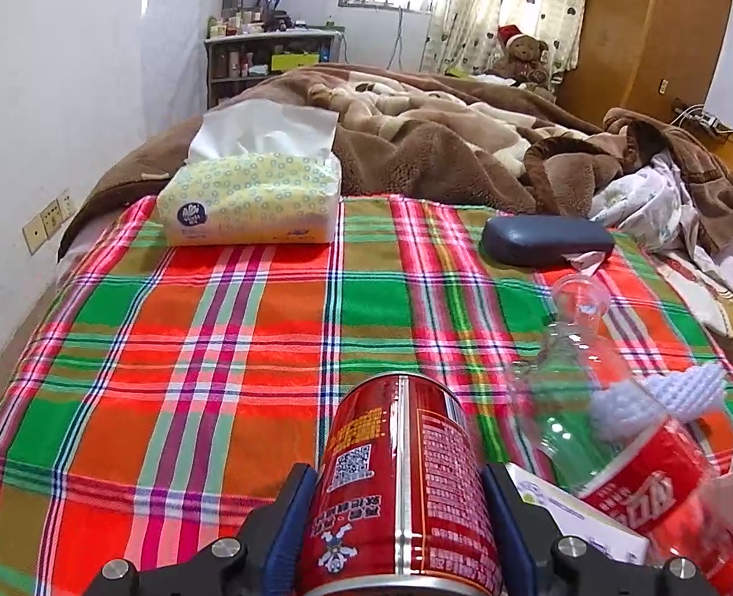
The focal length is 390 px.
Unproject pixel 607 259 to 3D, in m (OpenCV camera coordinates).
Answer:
(0.235, -0.048, 0.335)

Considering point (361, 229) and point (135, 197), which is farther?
point (135, 197)

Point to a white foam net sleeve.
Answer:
(660, 402)

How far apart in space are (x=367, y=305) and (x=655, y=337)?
0.753 ft

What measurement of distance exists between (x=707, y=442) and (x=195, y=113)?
2244 millimetres

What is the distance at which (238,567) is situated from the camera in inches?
2.51

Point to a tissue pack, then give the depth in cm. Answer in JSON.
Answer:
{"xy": [253, 198], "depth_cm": 26.8}

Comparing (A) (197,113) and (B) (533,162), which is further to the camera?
(A) (197,113)

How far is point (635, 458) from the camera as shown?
0.12m

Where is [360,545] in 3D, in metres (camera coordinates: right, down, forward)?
(-0.002, 0.052, 0.071)

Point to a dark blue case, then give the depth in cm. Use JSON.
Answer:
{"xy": [546, 239], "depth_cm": 29.7}

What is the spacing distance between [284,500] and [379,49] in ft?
8.45

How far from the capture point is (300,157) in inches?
11.23

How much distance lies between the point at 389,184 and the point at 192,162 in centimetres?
23.3

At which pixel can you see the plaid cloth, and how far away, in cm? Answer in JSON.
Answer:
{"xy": [183, 370], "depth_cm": 19.2}

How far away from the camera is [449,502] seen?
0.08 meters

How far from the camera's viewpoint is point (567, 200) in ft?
1.62

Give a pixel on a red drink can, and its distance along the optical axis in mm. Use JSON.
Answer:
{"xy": [406, 497], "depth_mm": 81}

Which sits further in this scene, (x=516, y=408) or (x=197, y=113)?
(x=197, y=113)

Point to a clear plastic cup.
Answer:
(581, 300)

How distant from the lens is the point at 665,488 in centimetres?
10.1

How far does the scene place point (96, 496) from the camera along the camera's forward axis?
12.8 cm

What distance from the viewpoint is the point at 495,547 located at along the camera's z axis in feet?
0.25
